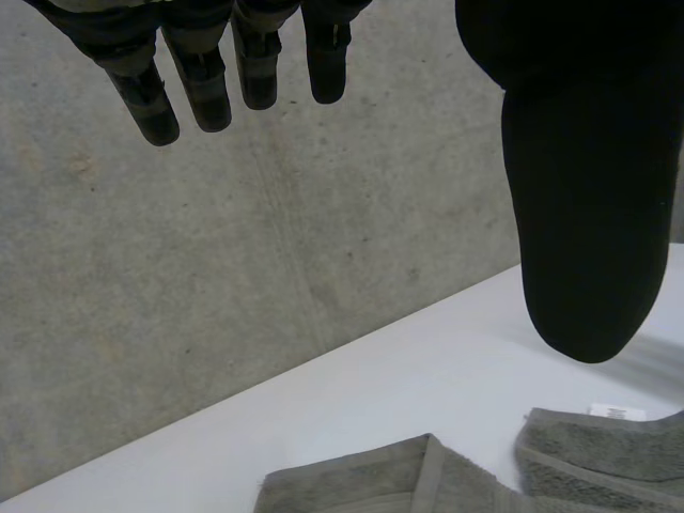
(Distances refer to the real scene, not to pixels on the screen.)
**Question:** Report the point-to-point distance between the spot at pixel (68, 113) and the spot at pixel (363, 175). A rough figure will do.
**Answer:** 45cm

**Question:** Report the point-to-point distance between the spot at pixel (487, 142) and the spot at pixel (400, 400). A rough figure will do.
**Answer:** 55cm

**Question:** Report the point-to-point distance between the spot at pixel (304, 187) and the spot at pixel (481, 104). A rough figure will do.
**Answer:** 40cm

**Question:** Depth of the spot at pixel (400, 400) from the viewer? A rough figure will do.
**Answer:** 57cm

